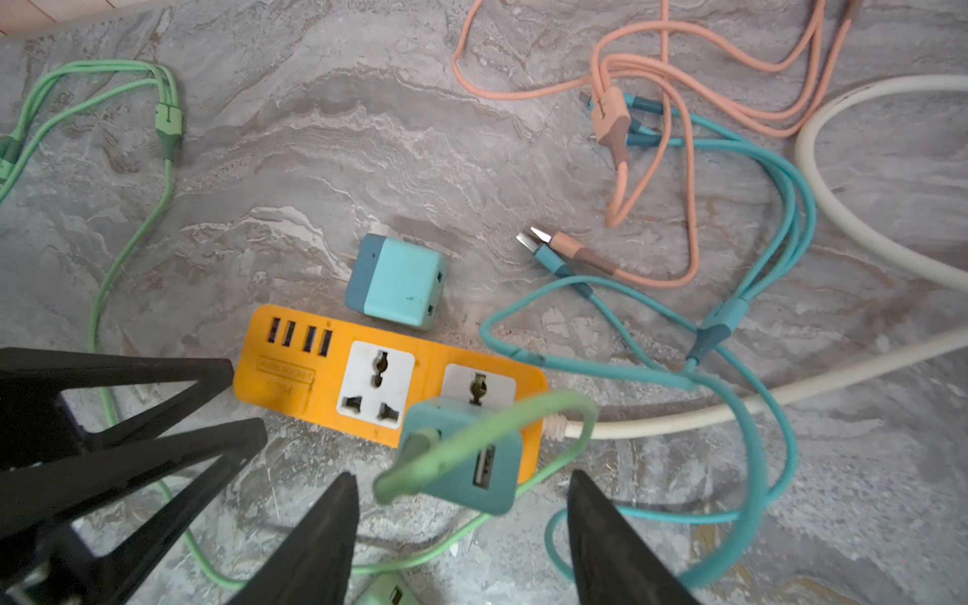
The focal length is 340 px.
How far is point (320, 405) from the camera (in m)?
0.167
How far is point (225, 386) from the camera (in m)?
0.181
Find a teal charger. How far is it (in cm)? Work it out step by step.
Position in the image: (395, 286)
Edge pixels: (386, 320), (408, 243)
Span in the image = √((408 - 386)² + (320 - 243)²) = 80 px
Physical span ≈ 4.0 cm
Distance = focal length × physical span / span in the image = 340 × 4.0 / 80 = 17.0 cm
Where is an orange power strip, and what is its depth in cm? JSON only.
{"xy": [300, 351], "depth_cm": 17.5}
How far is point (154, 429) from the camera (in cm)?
15.6
